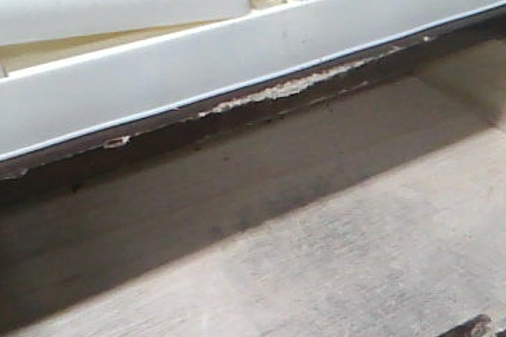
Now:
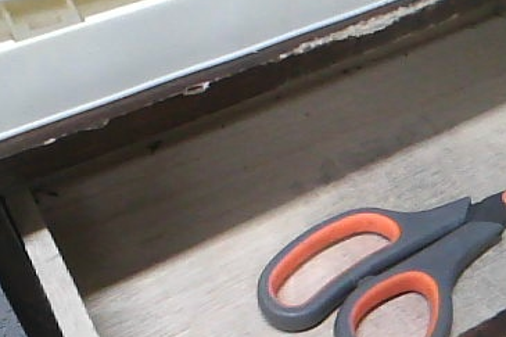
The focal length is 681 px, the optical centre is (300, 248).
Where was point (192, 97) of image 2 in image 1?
[111, 150]
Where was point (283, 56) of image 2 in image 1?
[202, 114]
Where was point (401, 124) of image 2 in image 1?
[317, 174]
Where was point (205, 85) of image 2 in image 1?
[125, 139]
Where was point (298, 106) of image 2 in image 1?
[221, 151]
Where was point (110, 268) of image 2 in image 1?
[24, 308]
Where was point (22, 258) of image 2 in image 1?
out of view
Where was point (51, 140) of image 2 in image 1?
out of view
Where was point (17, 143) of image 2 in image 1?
out of view
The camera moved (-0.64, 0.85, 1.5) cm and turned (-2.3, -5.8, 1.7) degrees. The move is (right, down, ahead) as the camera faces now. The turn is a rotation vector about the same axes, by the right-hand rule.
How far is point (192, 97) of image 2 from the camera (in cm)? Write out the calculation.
In image 1: (111, 150)
Lens distortion: small
Without the rotation = (111, 150) rotated by (2.3, 5.8, -1.7) degrees = (179, 129)
Parallax in y = 129 - 97 = 32 px
Pixels from centre = 129 - 248 = -119 px
Depth = (focal length · move down - pixels from centre · move ahead) / parallax = (681 · 0.85 - (-119) · 1.5) / 32 = (578.85 - (-178.5)) / 32 = 757.35 / 32 = 23.7 cm
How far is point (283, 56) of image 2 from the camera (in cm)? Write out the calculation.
In image 1: (202, 114)
Lens distortion: small
Without the rotation = (202, 114) rotated by (2.3, 5.8, -1.7) degrees = (267, 89)
Parallax in y = 89 - 56 = 33 px
Pixels from centre = 89 - 248 = -159 px
Depth = (focal length · move down - pixels from centre · move ahead) / parallax = (681 · 0.85 - (-159) · 1.5) / 33 = (578.85 - (-238.5)) / 33 = 817.35 / 33 = 24.8 cm
